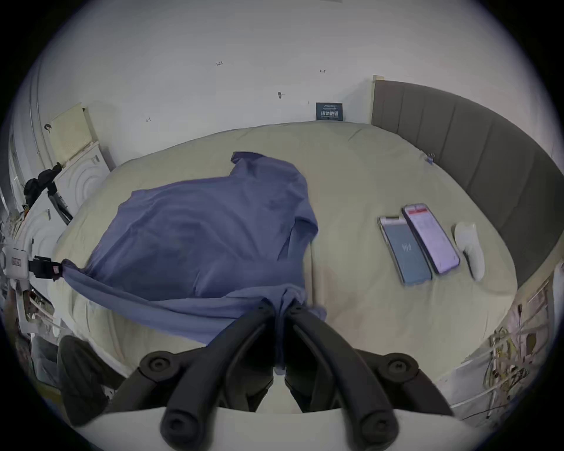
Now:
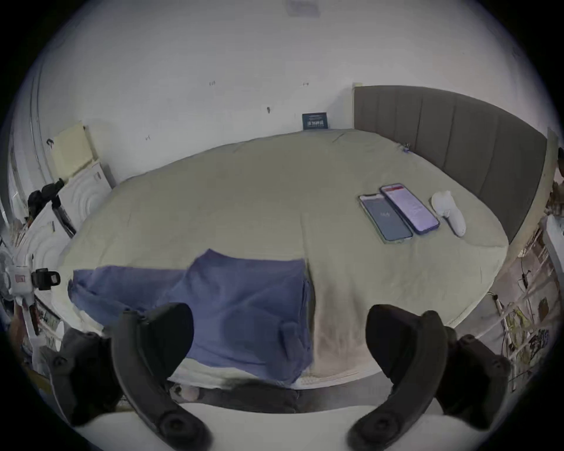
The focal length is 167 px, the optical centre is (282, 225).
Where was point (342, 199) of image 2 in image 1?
[360, 221]
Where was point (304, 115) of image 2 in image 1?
[318, 104]
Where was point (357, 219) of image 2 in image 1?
[376, 251]
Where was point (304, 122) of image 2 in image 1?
[318, 112]
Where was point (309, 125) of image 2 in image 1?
[322, 115]
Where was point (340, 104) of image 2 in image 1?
[358, 96]
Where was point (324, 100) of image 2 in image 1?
[341, 90]
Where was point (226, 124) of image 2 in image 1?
[232, 108]
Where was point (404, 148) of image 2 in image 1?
[428, 158]
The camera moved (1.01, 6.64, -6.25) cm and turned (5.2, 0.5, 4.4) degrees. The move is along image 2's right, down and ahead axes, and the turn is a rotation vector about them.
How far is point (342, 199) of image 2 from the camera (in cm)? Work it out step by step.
Match in image 1: (360, 221)
Lens distortion: too large to triangulate
Estimated depth ~ 36.1 cm
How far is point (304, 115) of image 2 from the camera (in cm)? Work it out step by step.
Match in image 1: (318, 104)
Lens distortion: too large to triangulate
Estimated depth ~ 98.0 cm
